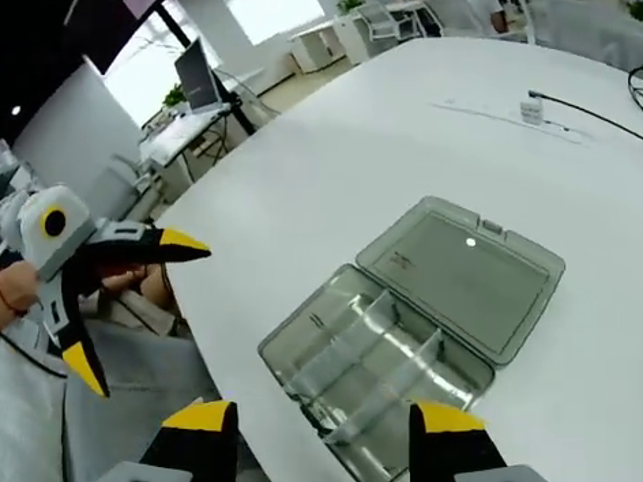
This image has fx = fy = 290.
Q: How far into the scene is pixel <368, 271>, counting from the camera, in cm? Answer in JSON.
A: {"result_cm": 25.4}
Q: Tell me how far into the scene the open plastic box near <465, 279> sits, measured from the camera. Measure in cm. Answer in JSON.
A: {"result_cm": 22.3}
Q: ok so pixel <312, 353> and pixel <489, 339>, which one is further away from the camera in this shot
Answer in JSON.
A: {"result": "pixel <312, 353>"}
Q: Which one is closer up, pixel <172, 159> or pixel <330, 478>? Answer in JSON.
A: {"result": "pixel <330, 478>"}
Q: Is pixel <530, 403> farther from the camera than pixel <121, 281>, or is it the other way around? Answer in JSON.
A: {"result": "pixel <121, 281>"}
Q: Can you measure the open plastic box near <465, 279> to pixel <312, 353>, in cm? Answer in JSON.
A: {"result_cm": 15.9}
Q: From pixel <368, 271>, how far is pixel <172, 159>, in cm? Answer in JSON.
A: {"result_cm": 69.7}
